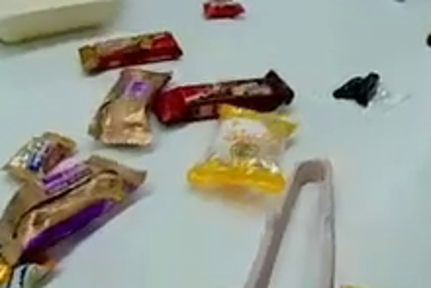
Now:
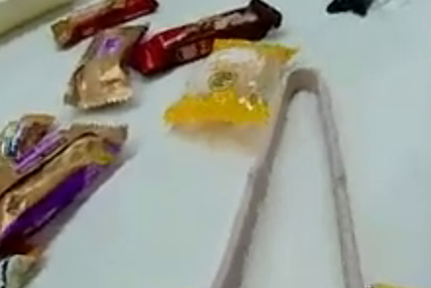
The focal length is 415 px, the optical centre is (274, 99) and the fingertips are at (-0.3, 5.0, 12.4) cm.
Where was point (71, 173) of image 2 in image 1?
[92, 203]
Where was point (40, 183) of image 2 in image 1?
[64, 206]
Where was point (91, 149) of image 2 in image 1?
[112, 186]
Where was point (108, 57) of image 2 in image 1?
[134, 100]
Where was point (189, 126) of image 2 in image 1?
[205, 184]
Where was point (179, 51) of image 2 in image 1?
[197, 108]
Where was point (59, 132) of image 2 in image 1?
[82, 161]
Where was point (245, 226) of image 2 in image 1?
[264, 269]
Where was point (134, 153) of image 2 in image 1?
[146, 194]
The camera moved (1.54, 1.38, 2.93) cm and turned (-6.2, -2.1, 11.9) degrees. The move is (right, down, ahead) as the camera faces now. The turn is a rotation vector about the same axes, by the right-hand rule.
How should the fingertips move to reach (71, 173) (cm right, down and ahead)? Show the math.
Same point in image 1: (92, 203)
Lens distortion: too large to triangulate
Depth by eye: about 15.3 cm
Right of the camera: about -8.3 cm
Down from the camera: about 3.0 cm
From the fingertips = (right, down, depth) - fingertips = (-8.3, 3.0, 15.3) - (-0.3, 5.0, 12.4) = (-8.0, -2.0, 2.9) cm
If I closed now, would that point be between the fingertips? no
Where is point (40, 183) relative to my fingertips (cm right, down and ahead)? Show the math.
Same point in image 1: (64, 206)
Lens distortion: too large to triangulate
Depth by eye: about 14.2 cm
Right of the camera: about -9.2 cm
Down from the camera: about 3.3 cm
From the fingertips = (right, down, depth) - fingertips = (-9.2, 3.3, 14.2) - (-0.3, 5.0, 12.4) = (-8.9, -1.7, 1.8) cm
If I closed now, would that point be between the fingertips? no
